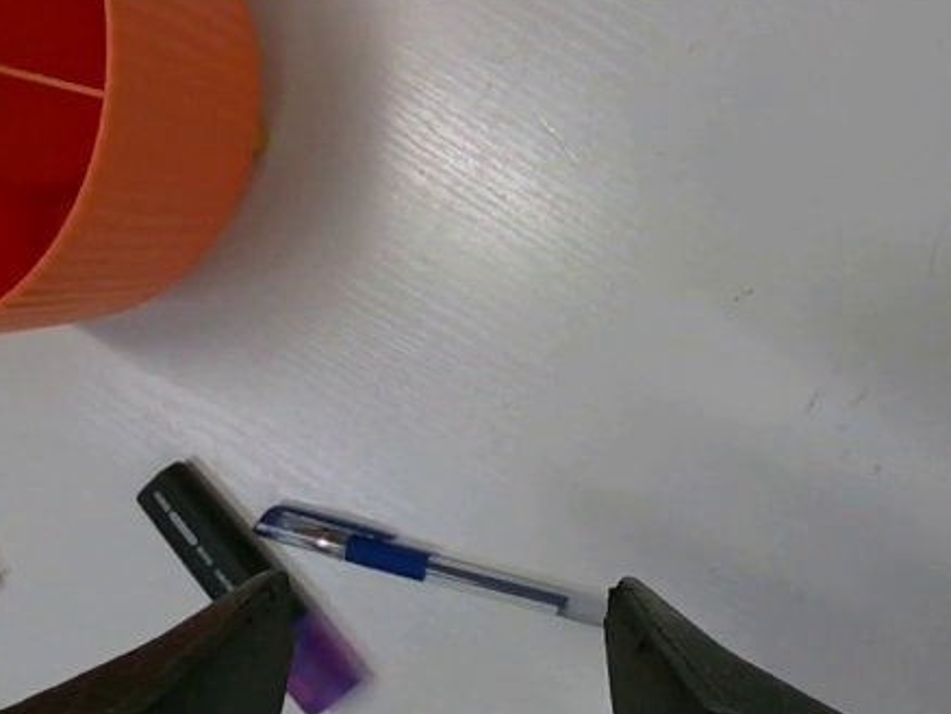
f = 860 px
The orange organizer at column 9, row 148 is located 17.8 cm from the end effector's fingertips.
